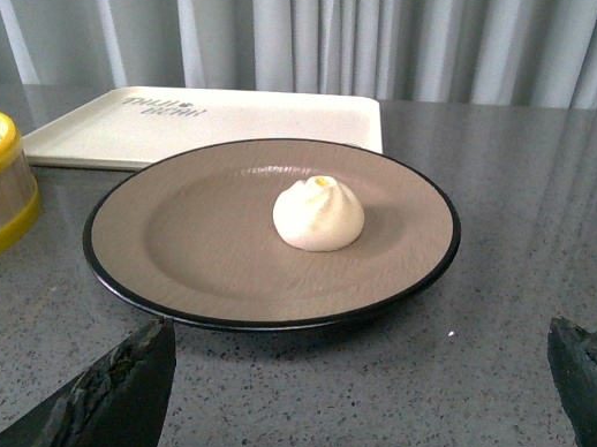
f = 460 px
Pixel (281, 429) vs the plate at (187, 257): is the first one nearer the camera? yep
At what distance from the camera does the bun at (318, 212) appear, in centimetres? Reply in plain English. In this image, the depth of the bun at (318, 212) is roughly 27.4 cm.
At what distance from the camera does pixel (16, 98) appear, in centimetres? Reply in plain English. The depth of pixel (16, 98) is 70.0 cm.
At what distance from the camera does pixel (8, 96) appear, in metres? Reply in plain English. The range from the camera to pixel (8, 96) is 0.712 m.
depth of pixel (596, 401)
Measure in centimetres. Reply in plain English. Pixel (596, 401) sits 8.1 cm from the camera.
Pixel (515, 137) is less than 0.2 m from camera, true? nope
